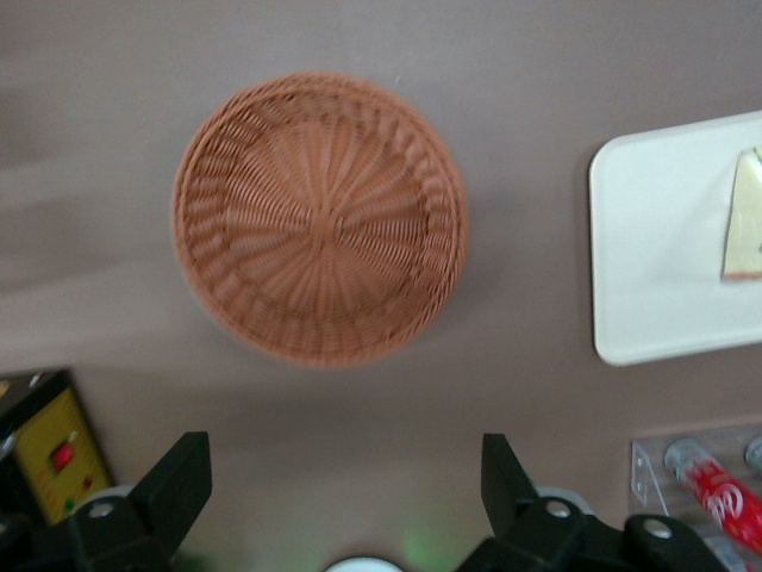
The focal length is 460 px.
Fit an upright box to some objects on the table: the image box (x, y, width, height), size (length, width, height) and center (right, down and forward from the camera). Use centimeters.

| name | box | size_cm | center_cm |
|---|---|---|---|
| brown wicker basket | [173, 73, 295, 294] | [28.2, 27.8, 5.9] | [-5.9, -6.0, 48.1] |

